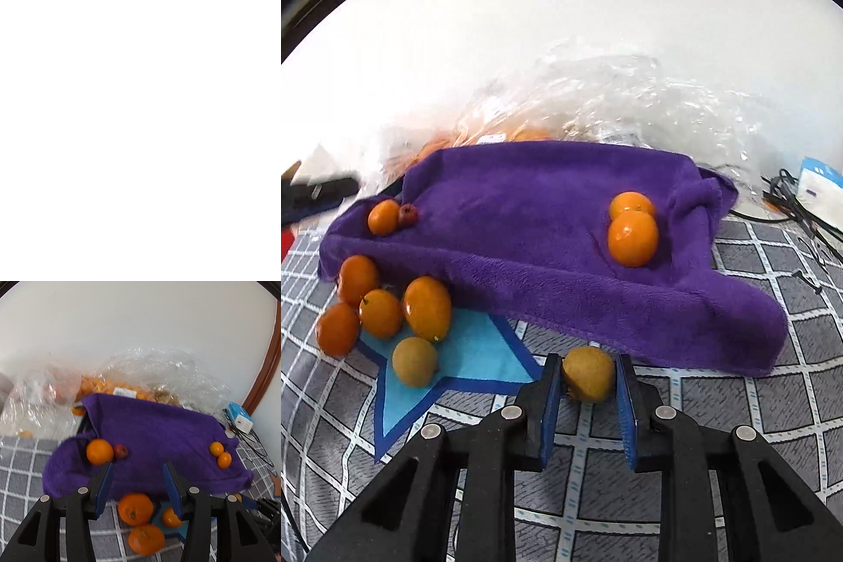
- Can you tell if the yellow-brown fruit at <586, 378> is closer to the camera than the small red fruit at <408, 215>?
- yes
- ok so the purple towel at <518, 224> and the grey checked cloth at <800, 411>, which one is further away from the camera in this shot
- Probably the purple towel.
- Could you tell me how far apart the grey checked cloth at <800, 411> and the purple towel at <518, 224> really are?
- approx 23.6 centimeters
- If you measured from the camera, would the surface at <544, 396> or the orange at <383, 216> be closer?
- The surface at <544, 396> is closest.
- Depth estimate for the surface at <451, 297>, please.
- Roughly 15.8 centimeters from the viewpoint.
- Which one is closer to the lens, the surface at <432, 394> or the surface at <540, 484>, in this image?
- The surface at <540, 484>, I think.
